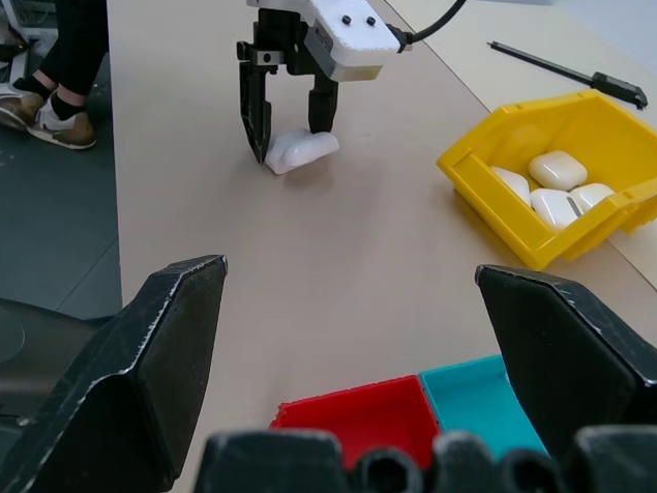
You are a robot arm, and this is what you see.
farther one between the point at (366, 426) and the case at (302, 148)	The case at (302, 148).
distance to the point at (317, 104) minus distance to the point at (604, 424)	26.2 cm.
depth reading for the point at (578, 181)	37.5 cm.
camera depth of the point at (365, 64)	24.6 cm.
